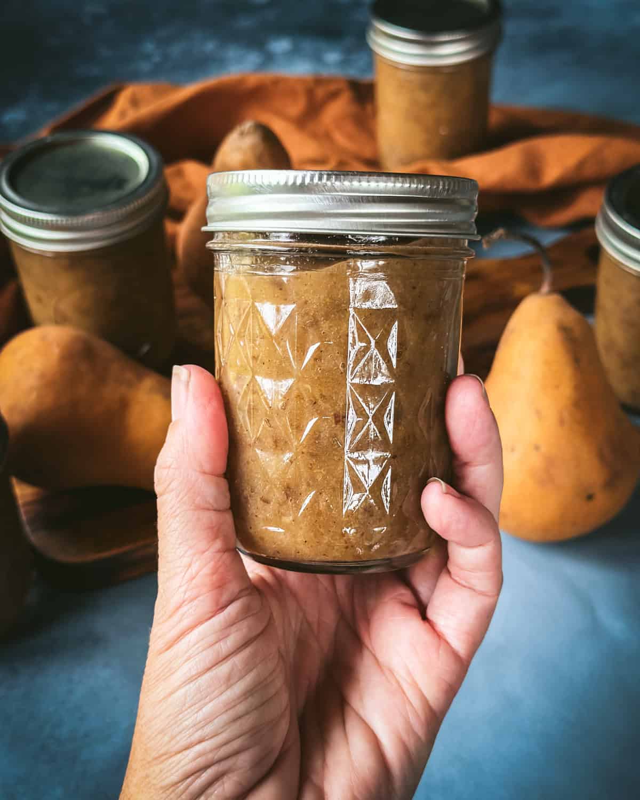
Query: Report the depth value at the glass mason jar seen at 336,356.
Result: 0.320 m.
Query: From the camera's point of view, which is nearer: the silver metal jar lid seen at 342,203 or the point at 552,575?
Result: The silver metal jar lid seen at 342,203, it seems.
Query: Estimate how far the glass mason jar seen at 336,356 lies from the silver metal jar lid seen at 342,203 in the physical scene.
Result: Straight line: 0.038 m.
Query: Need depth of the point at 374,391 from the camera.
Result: Its depth is about 0.324 m.
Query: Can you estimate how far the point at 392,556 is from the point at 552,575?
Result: Somewhere around 0.147 m.
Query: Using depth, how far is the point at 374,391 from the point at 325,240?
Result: ~0.040 m
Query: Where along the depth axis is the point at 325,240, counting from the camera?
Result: Roughly 0.321 m from the viewpoint.
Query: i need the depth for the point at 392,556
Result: Looks like 0.339 m.
